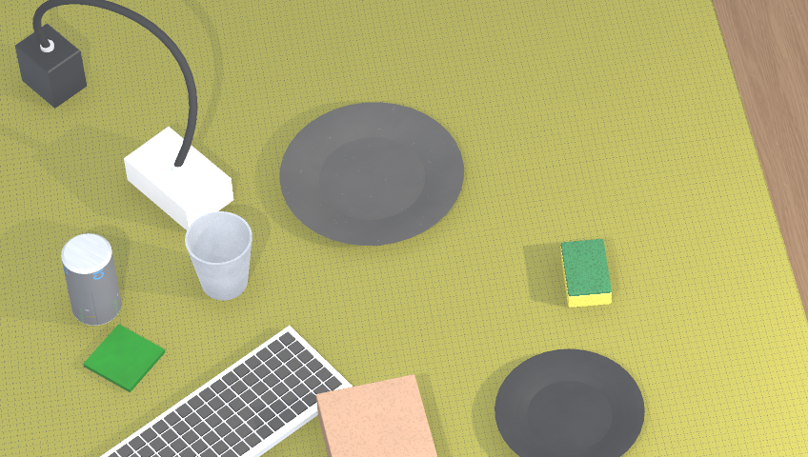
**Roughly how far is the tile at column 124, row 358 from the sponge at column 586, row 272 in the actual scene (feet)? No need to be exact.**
2 feet.

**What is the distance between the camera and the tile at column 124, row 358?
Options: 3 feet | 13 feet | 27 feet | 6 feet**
13 feet

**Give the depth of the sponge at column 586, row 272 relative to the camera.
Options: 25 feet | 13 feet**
13 feet

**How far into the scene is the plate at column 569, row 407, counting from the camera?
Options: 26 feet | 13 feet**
13 feet

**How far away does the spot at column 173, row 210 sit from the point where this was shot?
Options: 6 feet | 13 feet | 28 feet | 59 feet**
13 feet

